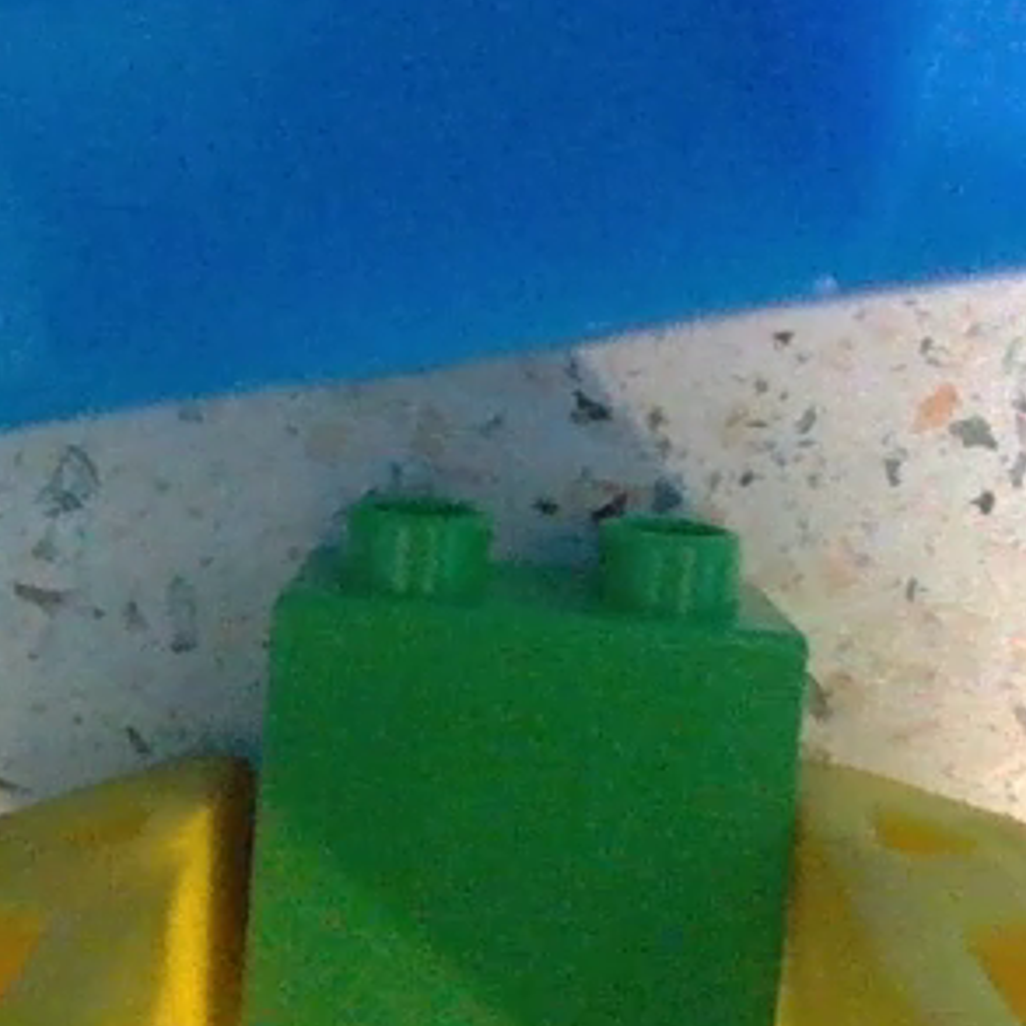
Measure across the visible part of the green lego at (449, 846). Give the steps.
Physical span ≈ 3.1 cm
Opposite edges: (256, 832), (786, 871)
Span in pixels = √((786 - 256)² + (871 - 832)²) = 531 px
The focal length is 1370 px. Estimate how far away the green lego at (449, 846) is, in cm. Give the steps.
Depth = focal length × physical span / span in pixels = 1370 × 3.1 / 531 = 8.0 cm
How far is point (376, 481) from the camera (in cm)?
9.4
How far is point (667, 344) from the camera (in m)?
0.09
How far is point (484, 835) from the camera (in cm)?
7.9
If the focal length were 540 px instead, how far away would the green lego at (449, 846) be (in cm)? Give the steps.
Depth = focal length × physical span / span in pixels = 540 × 3.1 / 531 = 3.2 cm
